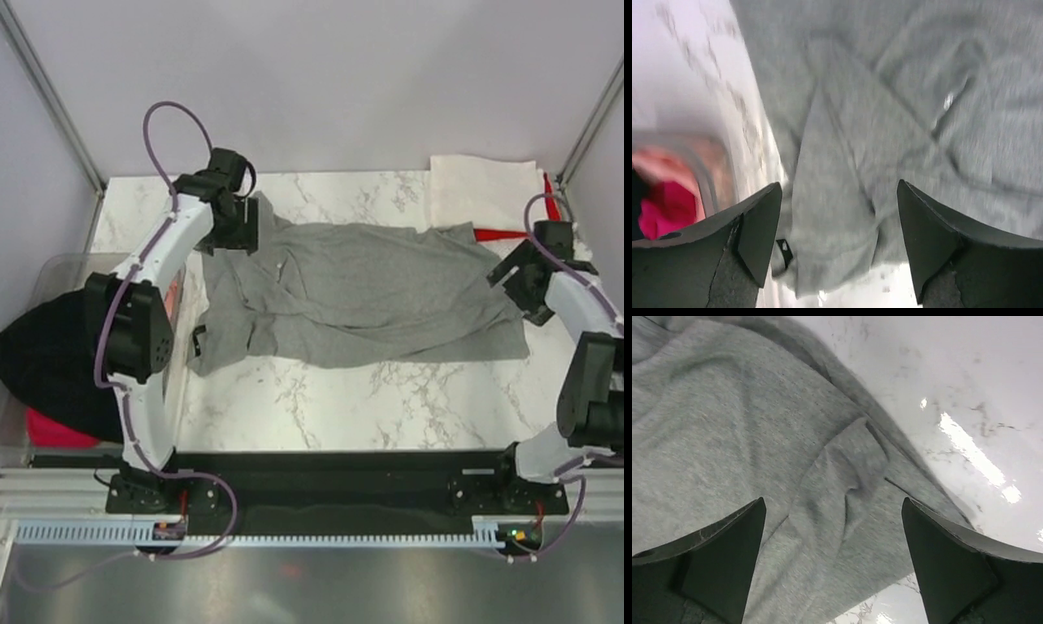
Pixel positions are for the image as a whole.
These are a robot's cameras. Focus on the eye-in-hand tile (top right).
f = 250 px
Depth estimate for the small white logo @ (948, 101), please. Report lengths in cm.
23.6 cm.
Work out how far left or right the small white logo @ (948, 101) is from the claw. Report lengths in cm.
10.3 cm to the right.
